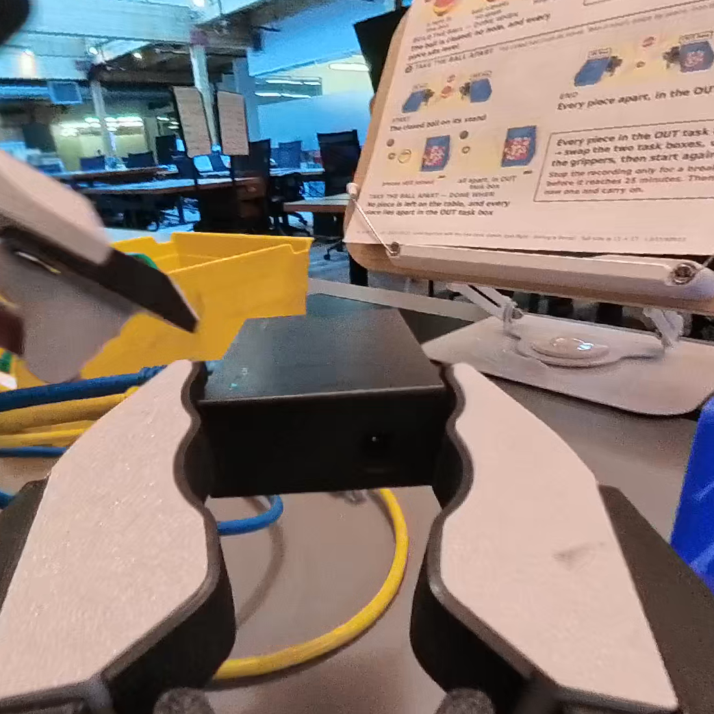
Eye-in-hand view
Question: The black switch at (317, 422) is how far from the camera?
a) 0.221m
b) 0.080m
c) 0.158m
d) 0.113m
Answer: d

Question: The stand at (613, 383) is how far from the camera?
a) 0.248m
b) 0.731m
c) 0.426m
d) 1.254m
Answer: c

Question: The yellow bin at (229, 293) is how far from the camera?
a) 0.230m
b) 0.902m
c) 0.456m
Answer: c

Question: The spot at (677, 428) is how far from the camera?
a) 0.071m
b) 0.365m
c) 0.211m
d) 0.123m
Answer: b

